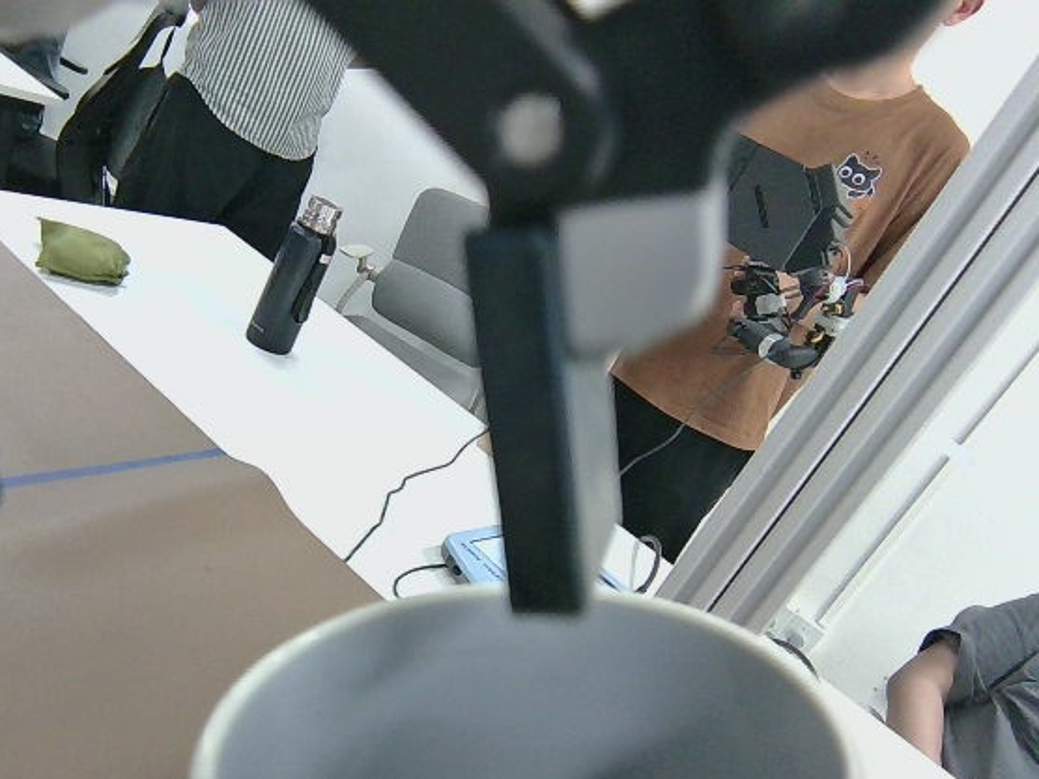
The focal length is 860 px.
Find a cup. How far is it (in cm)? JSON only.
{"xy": [434, 746], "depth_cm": 15.3}
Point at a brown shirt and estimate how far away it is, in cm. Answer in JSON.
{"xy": [896, 150], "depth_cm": 138.9}
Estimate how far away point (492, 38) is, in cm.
11.4
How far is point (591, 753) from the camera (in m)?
0.154
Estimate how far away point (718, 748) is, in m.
0.138
